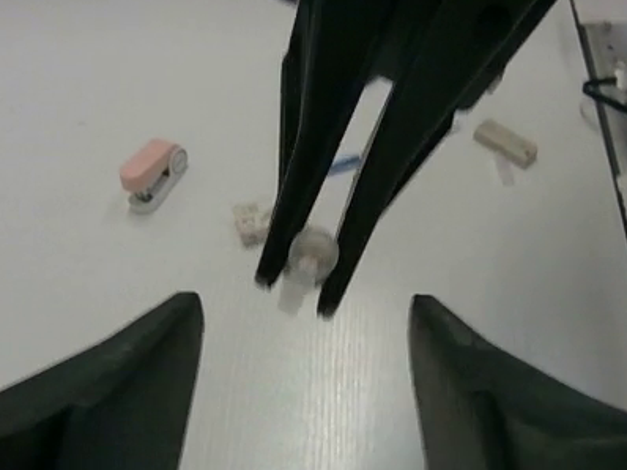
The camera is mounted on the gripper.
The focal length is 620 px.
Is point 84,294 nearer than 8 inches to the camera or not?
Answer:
No
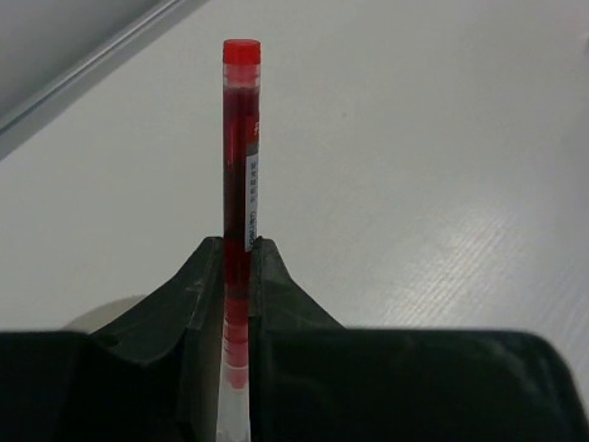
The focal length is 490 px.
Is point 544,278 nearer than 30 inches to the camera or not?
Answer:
Yes
